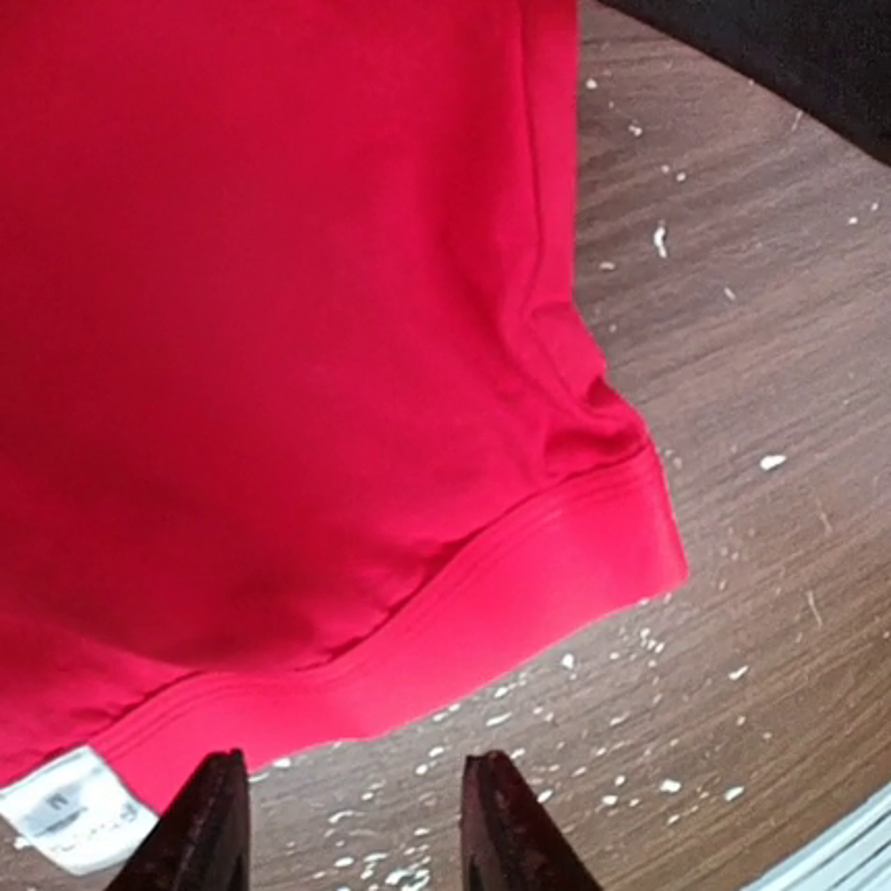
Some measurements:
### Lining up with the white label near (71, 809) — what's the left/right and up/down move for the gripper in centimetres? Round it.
Left by 7 cm, down by 6 cm

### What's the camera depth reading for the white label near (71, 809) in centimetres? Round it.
14 cm

